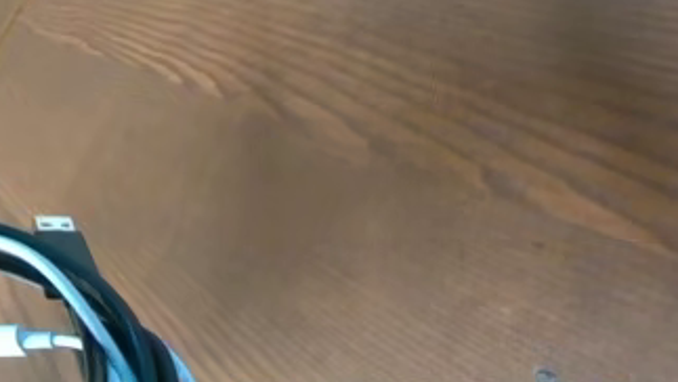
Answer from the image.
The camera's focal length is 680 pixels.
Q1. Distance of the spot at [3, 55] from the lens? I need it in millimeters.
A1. Roughly 857 mm from the viewpoint.

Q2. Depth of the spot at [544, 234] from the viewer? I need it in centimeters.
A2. Depth: 35.4 cm.

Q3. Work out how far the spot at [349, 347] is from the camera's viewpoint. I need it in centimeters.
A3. It's 38.3 cm away.

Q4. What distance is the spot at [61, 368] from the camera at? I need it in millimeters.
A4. I'd estimate 511 mm.

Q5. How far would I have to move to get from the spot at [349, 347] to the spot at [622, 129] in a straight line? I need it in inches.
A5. Approximately 6.9 in.

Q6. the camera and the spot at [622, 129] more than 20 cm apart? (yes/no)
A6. yes

